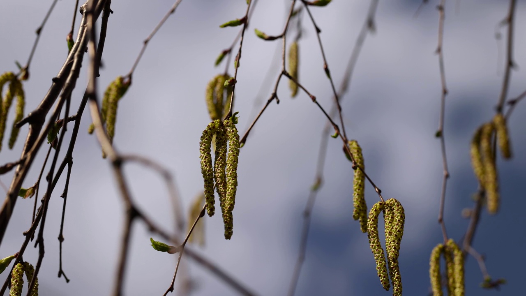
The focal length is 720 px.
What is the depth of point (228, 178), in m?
0.311
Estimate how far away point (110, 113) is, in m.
0.405
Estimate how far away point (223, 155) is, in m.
0.319
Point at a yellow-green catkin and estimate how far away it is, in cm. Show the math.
Location: (230, 174)
Edges: (228, 238), (234, 115)
Span in pixels = √((234 - 228)² + (238 - 115)²) = 123 px
Real span ≈ 5.4 cm
Depth = focal length × real span / span in pixels = 720 × 5.4 / 123 = 31.6 cm
